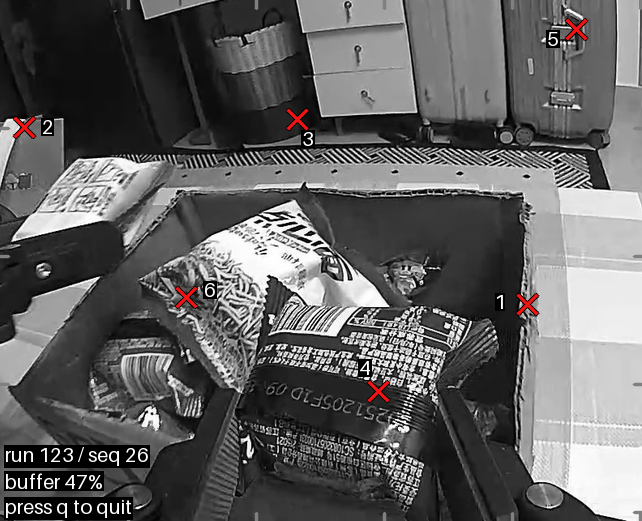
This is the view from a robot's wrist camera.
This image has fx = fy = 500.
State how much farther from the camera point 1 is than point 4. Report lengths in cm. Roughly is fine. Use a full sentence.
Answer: Point 1 is farther from the camera than point 4 by 6 centimeters.
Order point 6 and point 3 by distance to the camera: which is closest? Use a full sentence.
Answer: The nearer to the camera, of point 6 and point 3, is point 6.
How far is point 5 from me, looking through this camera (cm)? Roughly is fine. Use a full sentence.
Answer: Point 5 is at a depth of 131 centimeters.
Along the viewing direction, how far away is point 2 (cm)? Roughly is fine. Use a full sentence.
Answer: From the look of it, point 2 is 52 centimeters from the camera.
